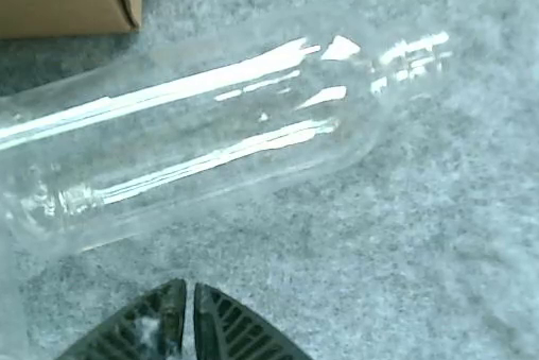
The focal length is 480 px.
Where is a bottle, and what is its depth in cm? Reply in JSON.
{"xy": [100, 155], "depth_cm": 14.3}
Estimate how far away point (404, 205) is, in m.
0.137
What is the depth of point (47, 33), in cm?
14.5
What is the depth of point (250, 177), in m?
0.140
